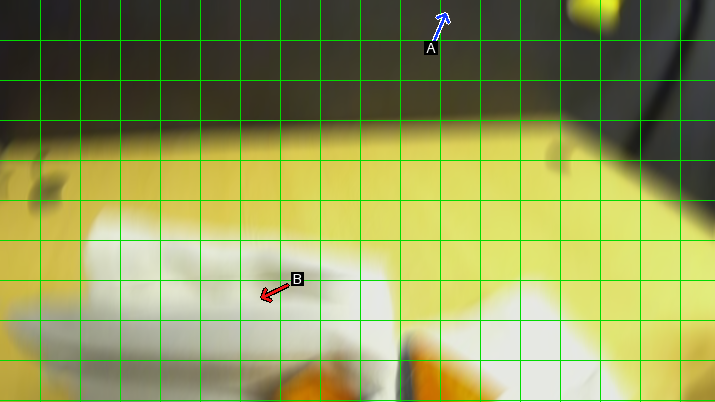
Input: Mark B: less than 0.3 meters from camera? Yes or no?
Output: yes
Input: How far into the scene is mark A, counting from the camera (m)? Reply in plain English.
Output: The camera is 0.503 meters from mark A.
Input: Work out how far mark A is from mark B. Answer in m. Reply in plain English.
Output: Straight line: 0.528 meters.
